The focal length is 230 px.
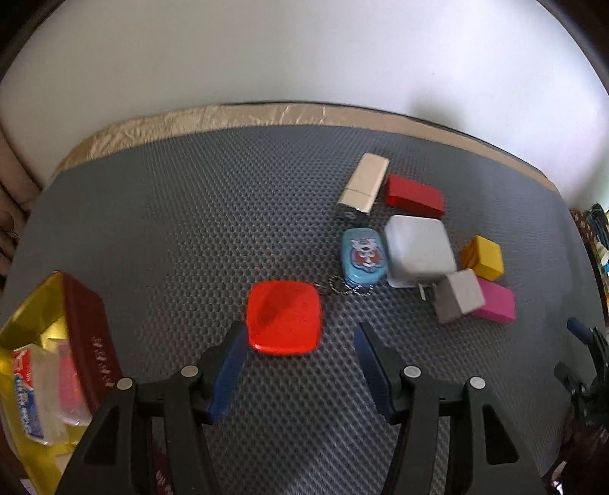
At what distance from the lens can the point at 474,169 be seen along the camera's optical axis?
0.252 metres

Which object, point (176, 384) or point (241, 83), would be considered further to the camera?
point (241, 83)

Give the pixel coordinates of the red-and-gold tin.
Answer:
(82,328)

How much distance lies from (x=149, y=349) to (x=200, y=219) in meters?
0.114

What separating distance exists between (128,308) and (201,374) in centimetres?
12.9

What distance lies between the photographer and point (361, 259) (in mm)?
155

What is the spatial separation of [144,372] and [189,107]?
1.197ft

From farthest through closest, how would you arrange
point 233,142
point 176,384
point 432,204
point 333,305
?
point 233,142
point 432,204
point 333,305
point 176,384

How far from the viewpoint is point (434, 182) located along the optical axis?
8.82 inches

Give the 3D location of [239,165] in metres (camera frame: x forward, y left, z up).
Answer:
(0.216, 0.062, 0.096)

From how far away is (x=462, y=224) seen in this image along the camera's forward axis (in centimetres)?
20.2

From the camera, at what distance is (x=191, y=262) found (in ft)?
0.549

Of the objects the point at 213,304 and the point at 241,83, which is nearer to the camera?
the point at 213,304

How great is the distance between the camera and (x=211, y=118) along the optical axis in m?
0.259

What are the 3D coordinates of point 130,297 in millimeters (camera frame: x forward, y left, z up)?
(150, 136, -29)

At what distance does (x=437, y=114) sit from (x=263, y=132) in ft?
0.986

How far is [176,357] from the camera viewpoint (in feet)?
0.445

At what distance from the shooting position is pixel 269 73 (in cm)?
25.3
